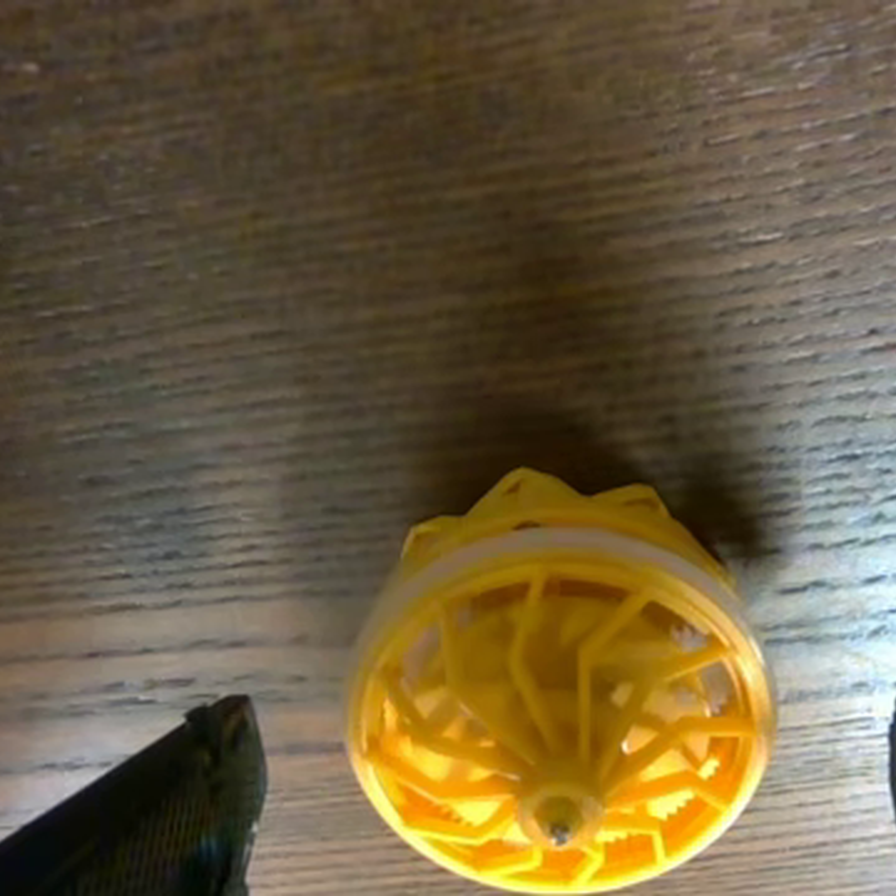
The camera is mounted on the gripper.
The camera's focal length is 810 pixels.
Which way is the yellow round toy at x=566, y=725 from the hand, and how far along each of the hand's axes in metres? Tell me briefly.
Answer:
Estimate: 0.001m right, 0.006m up and 0.004m back.
